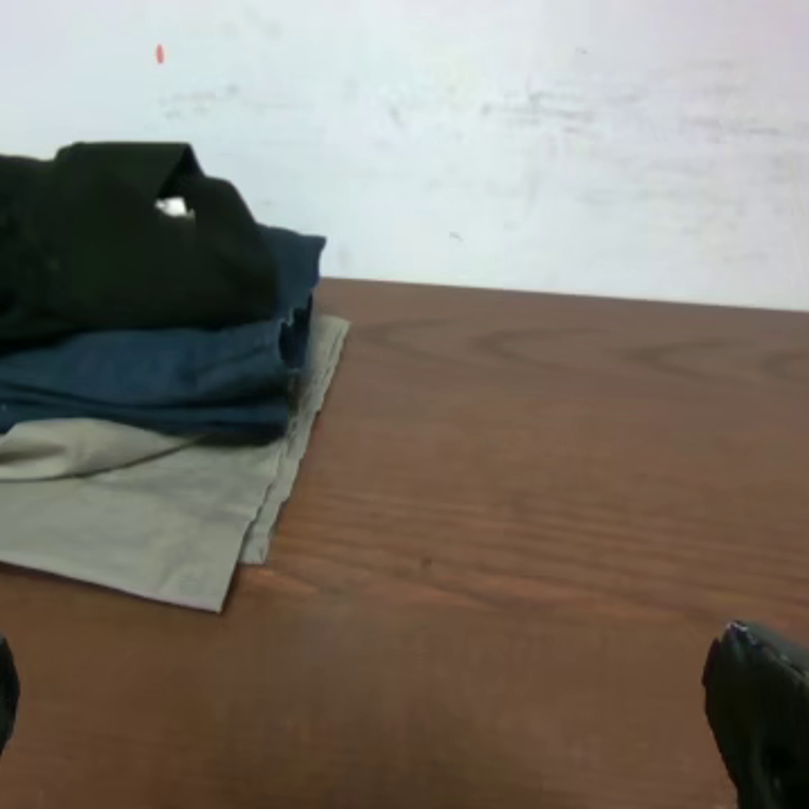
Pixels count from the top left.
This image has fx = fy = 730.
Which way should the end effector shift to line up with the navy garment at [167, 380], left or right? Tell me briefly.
Left, as far as I can tell.

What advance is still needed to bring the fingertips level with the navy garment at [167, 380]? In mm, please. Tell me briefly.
Around 245 mm to go.

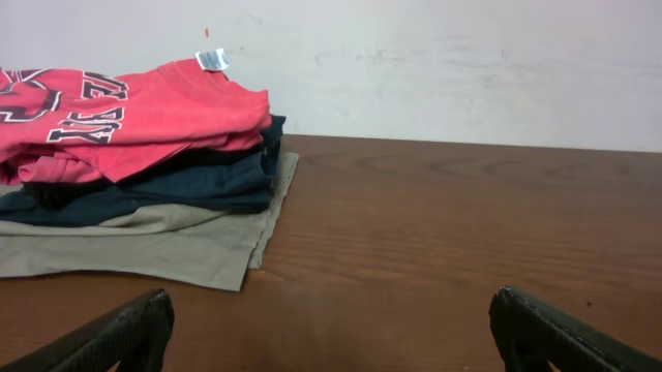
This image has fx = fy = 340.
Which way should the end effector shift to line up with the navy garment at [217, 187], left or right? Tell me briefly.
Left, as far as I can tell.

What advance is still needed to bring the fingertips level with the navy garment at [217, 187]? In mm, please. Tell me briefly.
Around 232 mm to go.

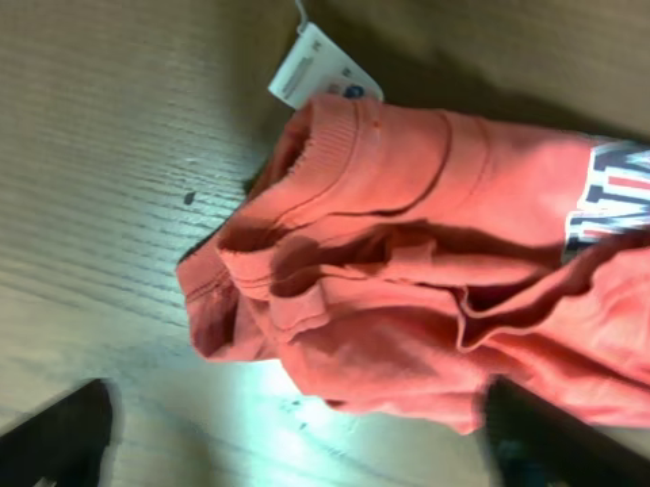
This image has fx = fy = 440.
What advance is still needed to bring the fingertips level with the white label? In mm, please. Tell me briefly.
Around 110 mm to go.

